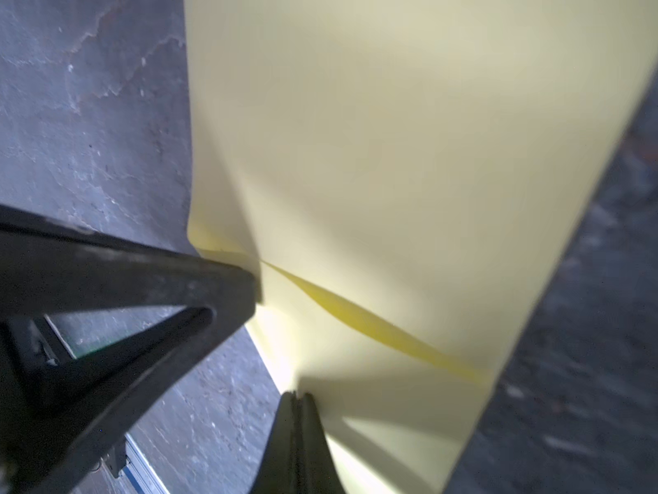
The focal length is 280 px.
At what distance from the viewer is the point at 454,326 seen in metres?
0.06

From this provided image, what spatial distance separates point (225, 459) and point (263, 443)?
0.04 m

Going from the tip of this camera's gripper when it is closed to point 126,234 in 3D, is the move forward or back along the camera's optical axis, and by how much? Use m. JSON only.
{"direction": "forward", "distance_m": 0.037}

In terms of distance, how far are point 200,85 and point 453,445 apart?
0.12 meters

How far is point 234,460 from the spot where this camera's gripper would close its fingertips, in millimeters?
73

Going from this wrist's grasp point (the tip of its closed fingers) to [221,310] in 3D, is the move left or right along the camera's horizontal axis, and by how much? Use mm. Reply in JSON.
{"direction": "left", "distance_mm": 21}

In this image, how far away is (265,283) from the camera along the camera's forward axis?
8.8cm

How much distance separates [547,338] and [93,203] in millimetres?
196

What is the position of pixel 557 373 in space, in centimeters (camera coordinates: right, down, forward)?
(4.3, 2.3, 5.8)

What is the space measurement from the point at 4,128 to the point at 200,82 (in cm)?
24.2

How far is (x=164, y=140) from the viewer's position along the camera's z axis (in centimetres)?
9.7

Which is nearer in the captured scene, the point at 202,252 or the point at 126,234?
the point at 202,252

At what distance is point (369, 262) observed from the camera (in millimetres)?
69

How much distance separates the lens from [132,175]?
113 mm

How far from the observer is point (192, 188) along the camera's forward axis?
95 millimetres

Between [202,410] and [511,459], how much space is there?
0.13 meters

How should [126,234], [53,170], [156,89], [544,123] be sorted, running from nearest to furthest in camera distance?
1. [544,123]
2. [156,89]
3. [126,234]
4. [53,170]

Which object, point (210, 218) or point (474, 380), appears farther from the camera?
point (210, 218)

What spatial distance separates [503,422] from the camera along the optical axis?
0.07 m

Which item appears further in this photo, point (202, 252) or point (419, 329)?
point (202, 252)

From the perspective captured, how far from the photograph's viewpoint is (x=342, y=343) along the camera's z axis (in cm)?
7.9

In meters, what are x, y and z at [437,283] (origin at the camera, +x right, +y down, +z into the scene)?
(0.023, 0.007, 0.063)

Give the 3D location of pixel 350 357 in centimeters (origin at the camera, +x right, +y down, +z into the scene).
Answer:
(0.6, 2.9, 7.9)

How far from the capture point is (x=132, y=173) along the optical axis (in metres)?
0.11

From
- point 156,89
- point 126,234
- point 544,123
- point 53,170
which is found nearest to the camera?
point 544,123

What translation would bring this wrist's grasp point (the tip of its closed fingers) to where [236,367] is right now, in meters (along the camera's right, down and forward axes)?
(-0.028, -0.003, 0.019)
